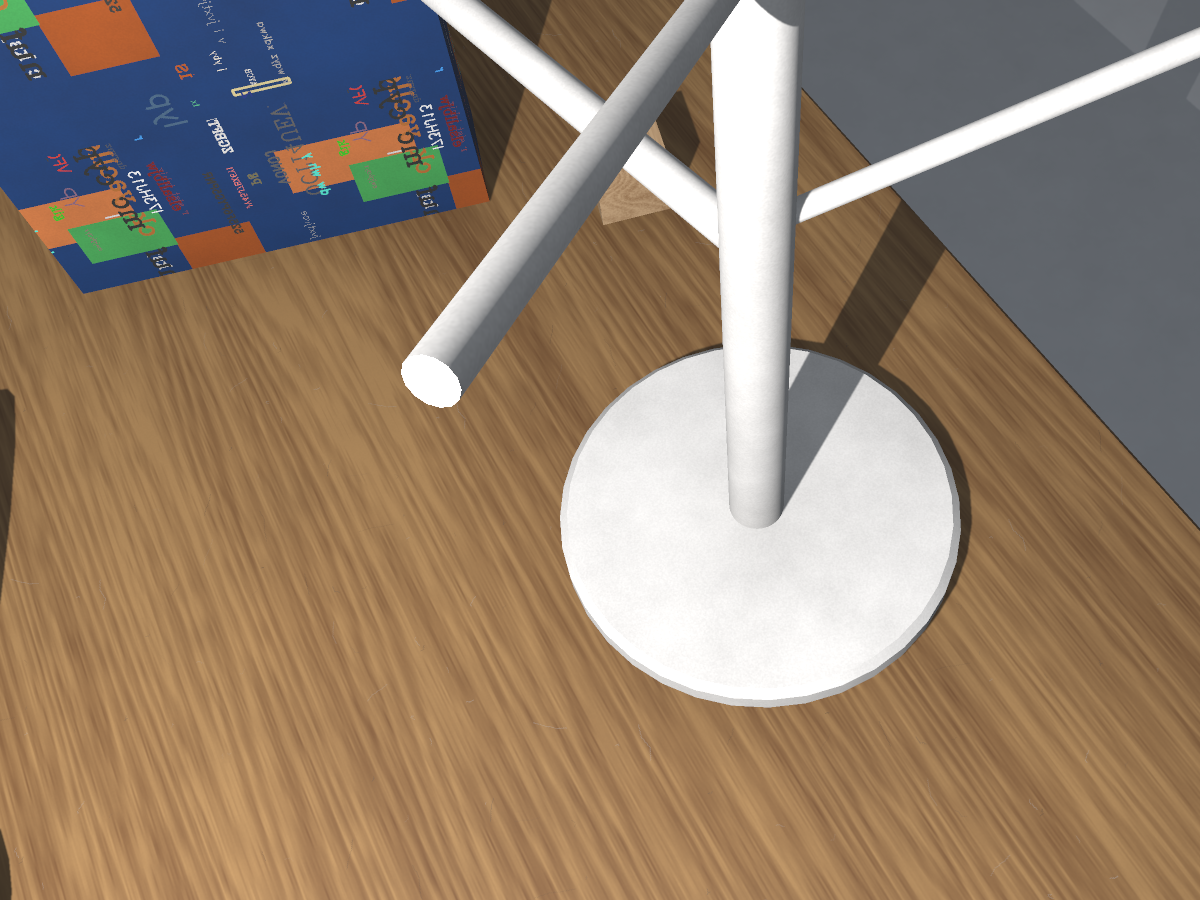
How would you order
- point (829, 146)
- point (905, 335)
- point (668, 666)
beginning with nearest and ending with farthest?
point (668, 666) → point (905, 335) → point (829, 146)

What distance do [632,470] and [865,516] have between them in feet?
0.287

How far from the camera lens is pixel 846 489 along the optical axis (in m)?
0.454

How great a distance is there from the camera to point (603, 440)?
0.476 m

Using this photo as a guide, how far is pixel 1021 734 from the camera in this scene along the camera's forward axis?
0.417 metres

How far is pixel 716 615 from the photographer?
435mm

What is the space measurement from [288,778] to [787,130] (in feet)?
0.948

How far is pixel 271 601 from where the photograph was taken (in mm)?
473

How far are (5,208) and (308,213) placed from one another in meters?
0.164

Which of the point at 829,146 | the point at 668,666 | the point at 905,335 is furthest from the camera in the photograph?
the point at 829,146

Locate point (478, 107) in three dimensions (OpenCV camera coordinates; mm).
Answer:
(-58, -163, 591)

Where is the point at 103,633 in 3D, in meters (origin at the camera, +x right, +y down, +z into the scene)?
(-0.190, 0.070, 0.474)

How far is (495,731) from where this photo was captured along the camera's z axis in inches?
17.24

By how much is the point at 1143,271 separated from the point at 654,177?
53.55 inches

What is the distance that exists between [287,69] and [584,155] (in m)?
0.336

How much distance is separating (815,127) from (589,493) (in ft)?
0.704

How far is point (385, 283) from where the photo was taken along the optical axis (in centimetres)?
54.4

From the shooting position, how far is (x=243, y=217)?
0.538 metres

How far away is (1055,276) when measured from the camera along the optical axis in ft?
5.034

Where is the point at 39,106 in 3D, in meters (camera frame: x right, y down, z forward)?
(-0.212, -0.130, 0.468)

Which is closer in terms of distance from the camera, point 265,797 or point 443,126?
point 265,797

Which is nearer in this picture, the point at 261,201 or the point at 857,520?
the point at 857,520
